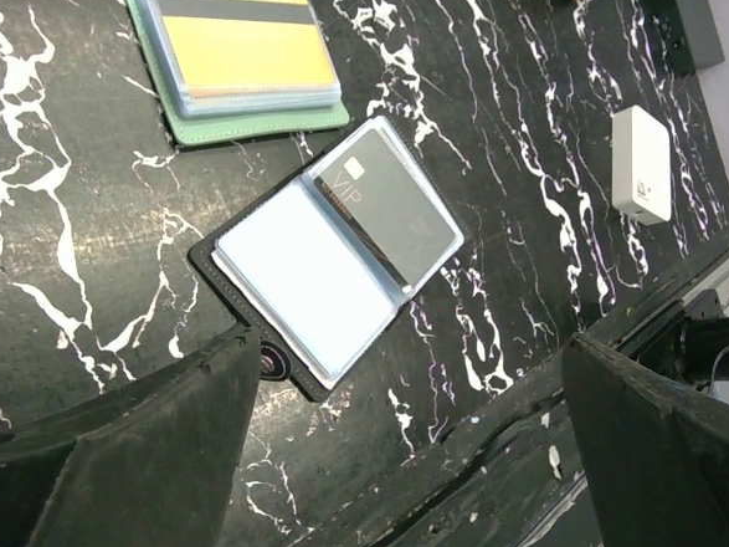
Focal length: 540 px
the surface at x=47, y=427 depth	8.8 cm
closer to viewer the surface at x=524, y=323 vs the surface at x=655, y=250	The surface at x=524, y=323
the surface at x=198, y=451 z-depth	11.3 cm
the surface at x=355, y=208 distance to camera	30.5 cm
estimated 3D distance, the surface at x=524, y=323 to the surface at x=144, y=335	26.1 cm
